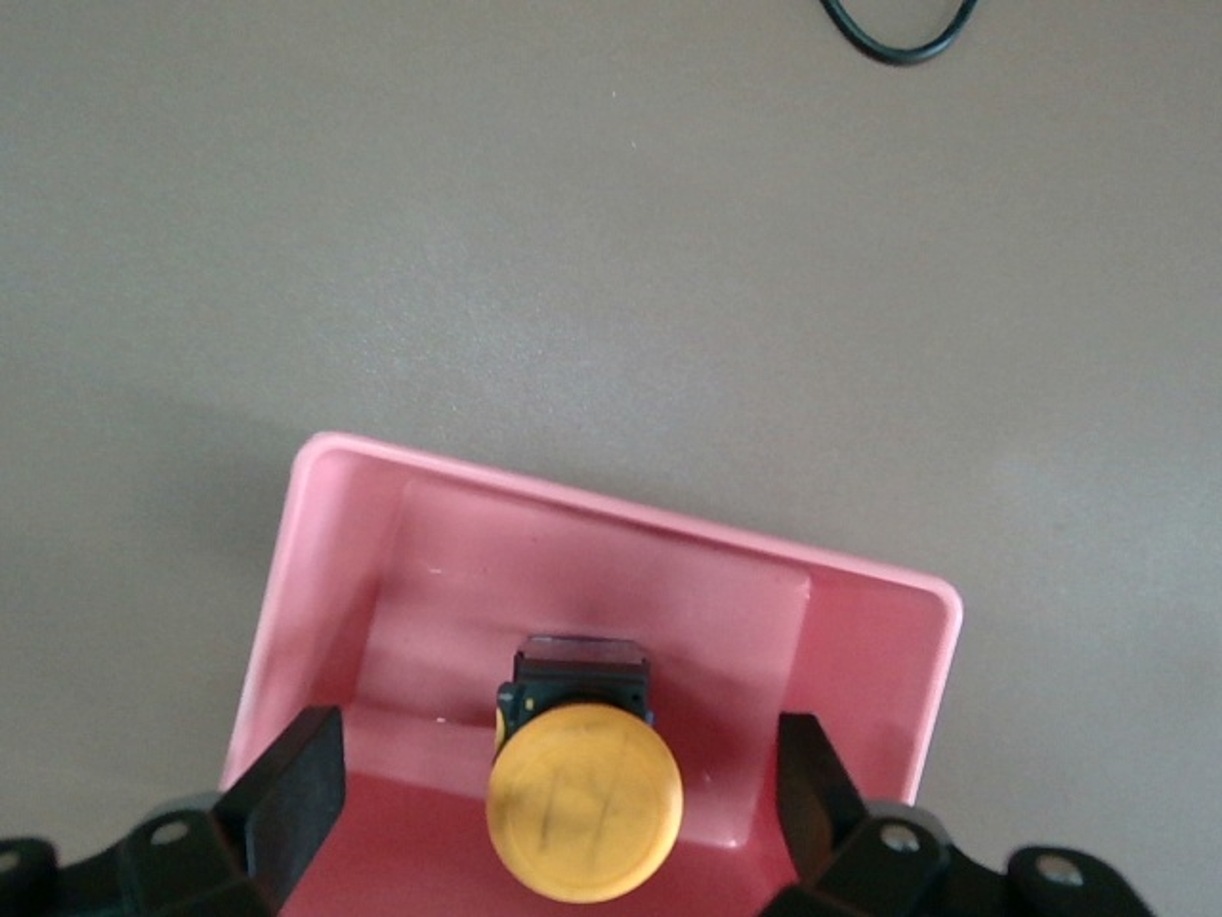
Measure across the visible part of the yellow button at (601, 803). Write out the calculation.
True size ~ 3.8 cm
Opposite edges: (487, 803), (682, 803)
Size in pixels = 682 - 487 = 195 px
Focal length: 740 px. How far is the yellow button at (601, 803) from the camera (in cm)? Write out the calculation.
Depth = focal length * true size / size in pixels = 740 * 3.8 / 195 = 14.4 cm
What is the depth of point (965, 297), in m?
0.231
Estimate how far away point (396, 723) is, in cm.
22.0
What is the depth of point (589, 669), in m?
0.185
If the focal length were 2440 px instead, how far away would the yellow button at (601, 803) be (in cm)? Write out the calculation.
Depth = focal length * true size / size in pixels = 2440 * 3.8 / 195 = 47.5 cm
